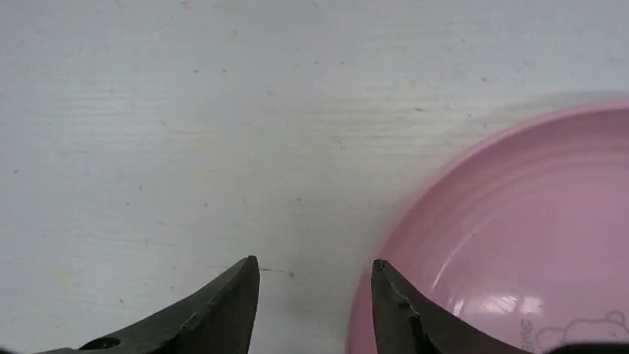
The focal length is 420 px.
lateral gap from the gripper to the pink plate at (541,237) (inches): 3.6 right
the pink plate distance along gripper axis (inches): 0.9
